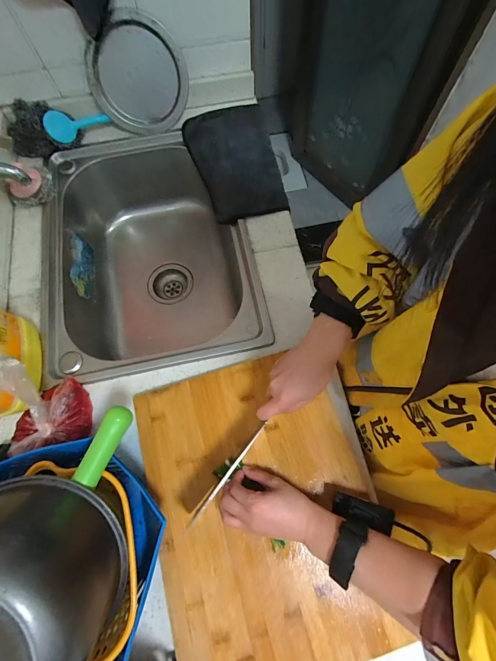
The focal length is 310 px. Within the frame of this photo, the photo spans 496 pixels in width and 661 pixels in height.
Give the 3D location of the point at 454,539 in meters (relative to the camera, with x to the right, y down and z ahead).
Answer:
(0.238, 0.242, 0.361)

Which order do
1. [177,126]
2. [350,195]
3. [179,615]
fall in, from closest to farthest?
[179,615], [177,126], [350,195]

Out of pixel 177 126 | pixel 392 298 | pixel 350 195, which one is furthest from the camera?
pixel 350 195

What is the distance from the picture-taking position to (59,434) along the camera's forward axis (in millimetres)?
437

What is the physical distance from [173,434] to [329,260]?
0.316m

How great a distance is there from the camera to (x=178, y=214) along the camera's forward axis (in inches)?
31.37

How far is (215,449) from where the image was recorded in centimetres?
43.8

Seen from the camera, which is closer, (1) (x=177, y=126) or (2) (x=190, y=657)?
(2) (x=190, y=657)

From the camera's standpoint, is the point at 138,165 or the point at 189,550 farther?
the point at 138,165

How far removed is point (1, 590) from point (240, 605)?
0.874 feet

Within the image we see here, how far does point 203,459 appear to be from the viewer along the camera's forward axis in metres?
0.432

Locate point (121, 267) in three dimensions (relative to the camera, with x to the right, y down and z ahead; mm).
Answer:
(-293, -145, 723)

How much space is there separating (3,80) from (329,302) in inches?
28.92

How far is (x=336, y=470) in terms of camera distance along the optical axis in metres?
0.424

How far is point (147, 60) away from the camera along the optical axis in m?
0.569

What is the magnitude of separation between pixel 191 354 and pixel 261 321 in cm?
12.6

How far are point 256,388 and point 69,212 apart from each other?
1.705ft

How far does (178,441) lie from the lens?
17.39 inches

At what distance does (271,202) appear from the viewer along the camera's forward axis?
627 mm

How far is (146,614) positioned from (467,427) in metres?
0.432

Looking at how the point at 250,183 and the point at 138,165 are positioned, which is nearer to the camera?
the point at 250,183

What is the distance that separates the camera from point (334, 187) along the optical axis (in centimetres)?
147.2

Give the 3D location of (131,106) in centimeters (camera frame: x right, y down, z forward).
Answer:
(-23.0, -44.3, 61.6)
